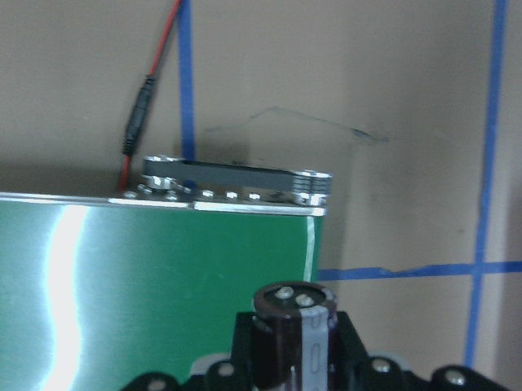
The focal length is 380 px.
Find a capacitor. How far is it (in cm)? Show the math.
Position in the image: (294, 330)
Endpoints: (251, 336), (338, 336)
Size in the image = 338 − 251 = 87 px
True size ≈ 3.0 cm
Distance from the camera = focal length × true size / size in the image = 380 × 3.0 / 87 = 13.1 cm
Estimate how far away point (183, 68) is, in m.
0.263
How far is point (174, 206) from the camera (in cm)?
21.3
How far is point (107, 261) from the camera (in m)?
0.217
